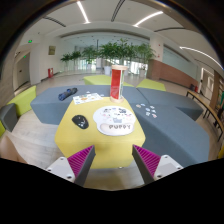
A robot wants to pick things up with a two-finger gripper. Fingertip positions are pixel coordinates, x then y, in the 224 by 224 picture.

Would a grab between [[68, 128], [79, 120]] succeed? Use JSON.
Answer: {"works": false, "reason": "finger_hits_object"}

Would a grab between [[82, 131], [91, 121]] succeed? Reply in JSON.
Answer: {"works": false, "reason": "slips"}

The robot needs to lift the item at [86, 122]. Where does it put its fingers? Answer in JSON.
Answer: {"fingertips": [[74, 127], [88, 119]]}

